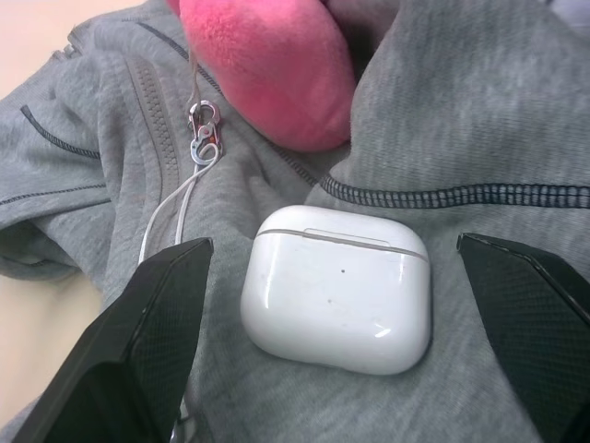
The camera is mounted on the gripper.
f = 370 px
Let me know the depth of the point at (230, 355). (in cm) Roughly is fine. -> Somewhere near 10 centimeters.
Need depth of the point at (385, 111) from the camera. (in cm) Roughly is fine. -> Its depth is about 10 centimeters.
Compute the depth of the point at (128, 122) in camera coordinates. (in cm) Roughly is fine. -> Around 14 centimeters.
